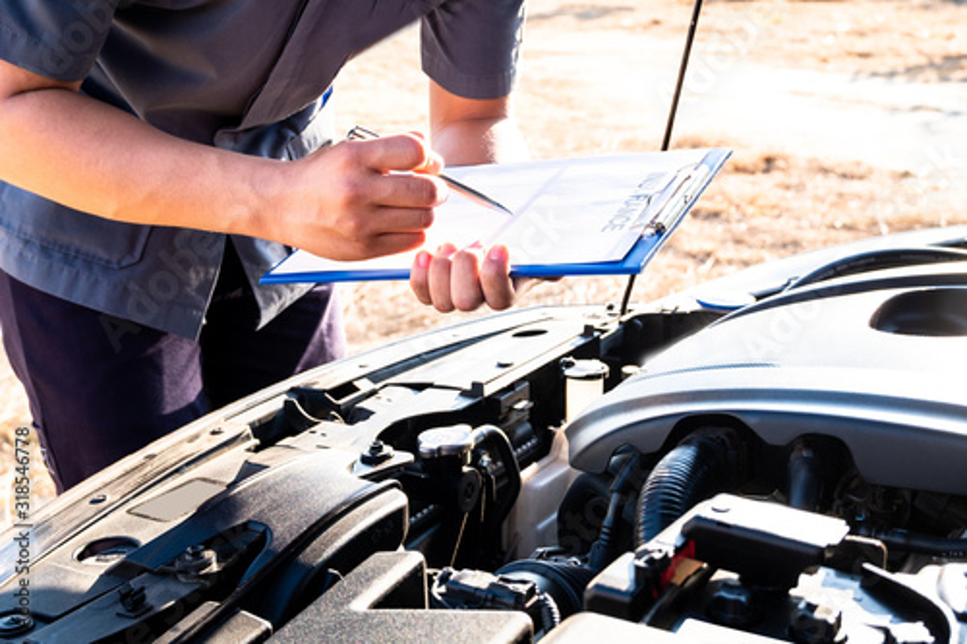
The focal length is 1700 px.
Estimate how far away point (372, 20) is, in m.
1.507
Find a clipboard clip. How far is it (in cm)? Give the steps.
Position in the image: (673, 202)
Edges: (644, 236), (703, 165)
Span in pixels = sqrt((703 - 644)^2 + (236 - 165)^2) = 92 px
True span ≈ 6.7 cm
Depth = focal length * true span / span in pixels = 1700 * 6.7 / 92 = 123.8 cm
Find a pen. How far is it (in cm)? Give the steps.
Position in the image: (443, 176)
Edges: (352, 128), (513, 215)
Span in pixels = sqrt((513 - 352)^2 + (215 - 128)^2) = 183 px
True span ≈ 14.1 cm
Depth = focal length * true span / span in pixels = 1700 * 14.1 / 183 = 131.0 cm
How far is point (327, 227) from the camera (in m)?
1.218
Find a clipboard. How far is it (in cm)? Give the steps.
Position in the image: (552, 215)
Edges: (262, 281), (730, 153)
Span in pixels = sqrt((730 - 262)^2 + (281 - 153)^2) = 485 px
True span ≈ 36.7 cm
Depth = focal length * true span / span in pixels = 1700 * 36.7 / 485 = 128.6 cm
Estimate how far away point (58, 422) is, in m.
1.563
